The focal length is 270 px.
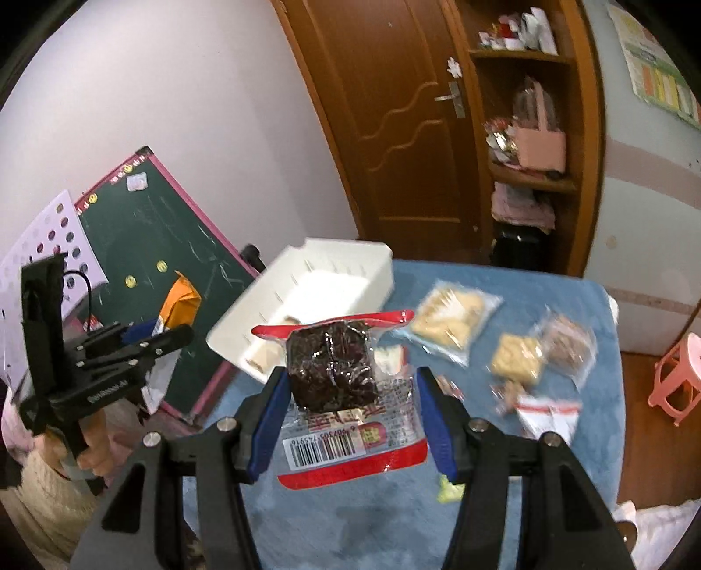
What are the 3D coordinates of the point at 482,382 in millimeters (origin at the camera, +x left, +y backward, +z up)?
(-186, -335, -113)

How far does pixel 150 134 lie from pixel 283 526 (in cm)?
113.1

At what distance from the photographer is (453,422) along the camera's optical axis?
0.077 meters

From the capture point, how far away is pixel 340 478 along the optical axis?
0.345ft

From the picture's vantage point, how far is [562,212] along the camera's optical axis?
2.323 feet

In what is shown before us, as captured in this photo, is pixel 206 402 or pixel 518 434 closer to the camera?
pixel 518 434

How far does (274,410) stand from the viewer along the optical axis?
0.090 meters

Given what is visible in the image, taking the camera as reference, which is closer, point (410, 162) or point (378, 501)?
point (378, 501)

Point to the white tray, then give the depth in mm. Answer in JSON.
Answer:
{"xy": [350, 272], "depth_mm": 585}

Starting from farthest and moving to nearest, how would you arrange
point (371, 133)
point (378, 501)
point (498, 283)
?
1. point (371, 133)
2. point (498, 283)
3. point (378, 501)

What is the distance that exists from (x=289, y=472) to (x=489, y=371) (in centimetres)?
32.9

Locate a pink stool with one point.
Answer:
(678,376)

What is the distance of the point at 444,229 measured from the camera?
1.547 metres

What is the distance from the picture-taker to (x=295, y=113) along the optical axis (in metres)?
1.150

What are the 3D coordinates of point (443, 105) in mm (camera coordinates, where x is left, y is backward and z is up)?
(-451, -992, 958)

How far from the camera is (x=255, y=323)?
1.767 ft

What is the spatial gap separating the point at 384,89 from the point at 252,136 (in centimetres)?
70.5

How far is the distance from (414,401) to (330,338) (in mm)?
47

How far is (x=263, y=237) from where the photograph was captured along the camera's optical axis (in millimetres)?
1166
